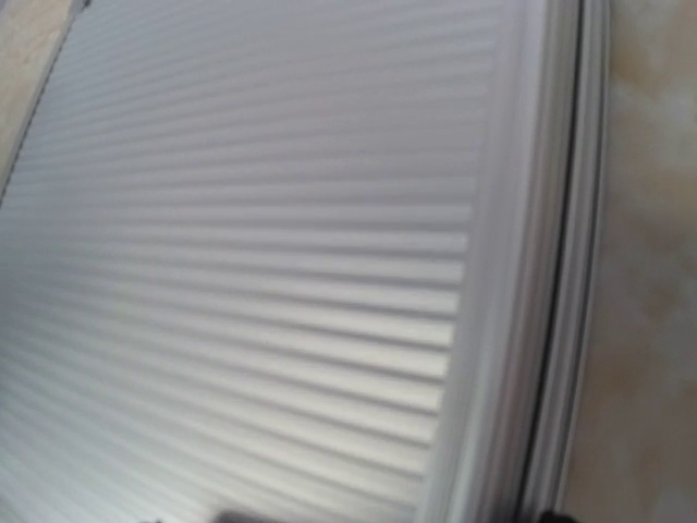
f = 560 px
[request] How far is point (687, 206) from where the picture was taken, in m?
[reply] Looks like 0.122 m.
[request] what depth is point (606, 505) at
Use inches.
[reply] The camera is 4.5 in from point (606, 505).
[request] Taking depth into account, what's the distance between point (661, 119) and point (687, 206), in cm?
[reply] I get 2.6 cm.
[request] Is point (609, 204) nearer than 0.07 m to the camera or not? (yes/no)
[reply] No
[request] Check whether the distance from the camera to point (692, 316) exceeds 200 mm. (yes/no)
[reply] No
